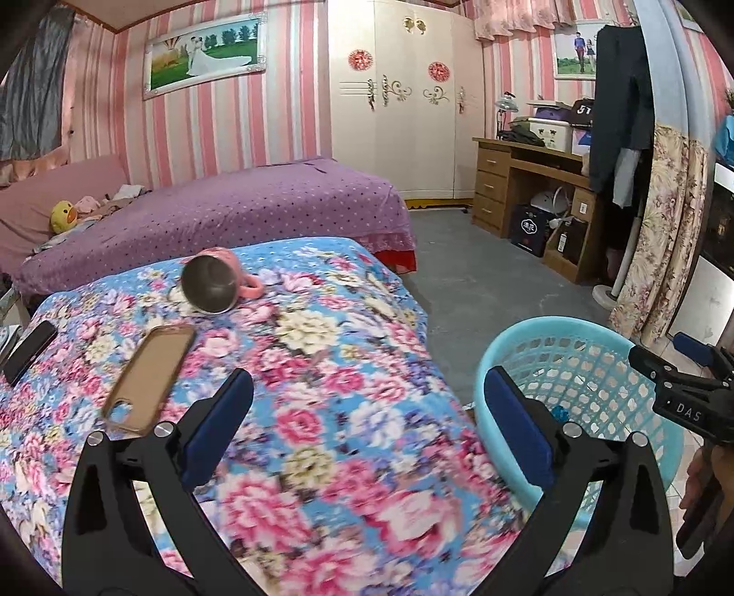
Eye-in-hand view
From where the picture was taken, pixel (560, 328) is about 279 mm away.
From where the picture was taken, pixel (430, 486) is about 145 mm away.
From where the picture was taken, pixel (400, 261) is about 1161 mm away.
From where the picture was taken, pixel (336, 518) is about 132 mm away.
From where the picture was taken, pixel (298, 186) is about 1048 mm away.
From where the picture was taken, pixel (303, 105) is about 2345 mm away.
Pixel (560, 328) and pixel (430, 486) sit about 245 mm from each other.
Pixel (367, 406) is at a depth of 203 mm.
